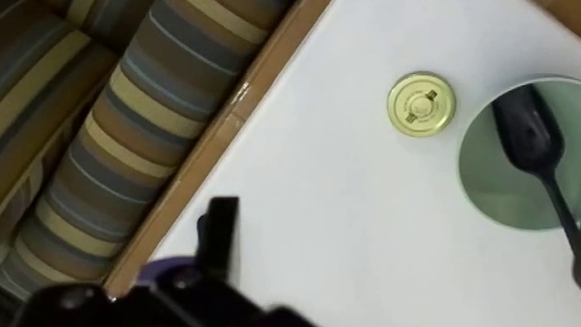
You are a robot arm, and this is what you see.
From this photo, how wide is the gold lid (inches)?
2.6
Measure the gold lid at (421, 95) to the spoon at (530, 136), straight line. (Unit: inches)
4.4
